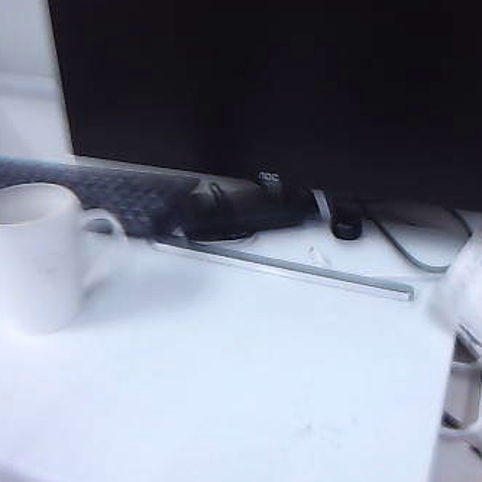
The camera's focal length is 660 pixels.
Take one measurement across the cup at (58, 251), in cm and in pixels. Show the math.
True size ≈ 12.7 cm
Endpoints: (34, 183), (79, 307)
Size in the image = √((79 − 34)² + (307 − 183)²) = 132 px
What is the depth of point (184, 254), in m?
0.754
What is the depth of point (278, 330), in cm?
63.1
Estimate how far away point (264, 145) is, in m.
0.707
